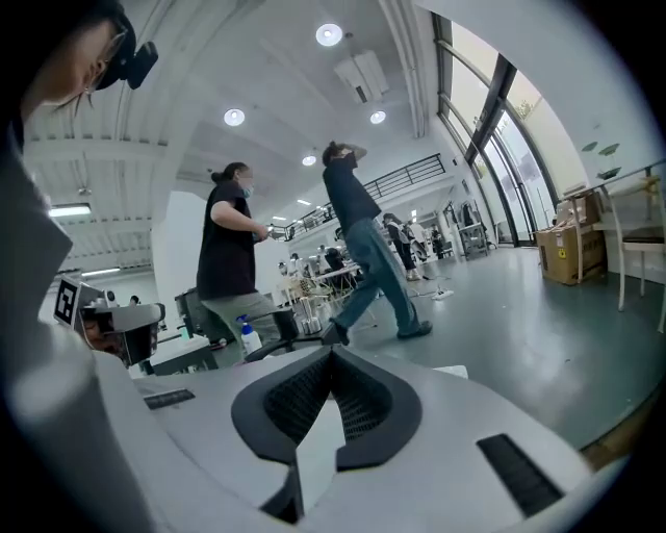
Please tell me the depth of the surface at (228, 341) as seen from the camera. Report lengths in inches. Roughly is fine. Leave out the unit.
79
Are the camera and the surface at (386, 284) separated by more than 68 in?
no
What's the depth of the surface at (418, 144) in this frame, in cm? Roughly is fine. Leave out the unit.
447
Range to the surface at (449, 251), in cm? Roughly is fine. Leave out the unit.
526
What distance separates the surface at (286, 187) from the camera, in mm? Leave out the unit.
6976
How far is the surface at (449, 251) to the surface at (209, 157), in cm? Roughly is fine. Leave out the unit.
956
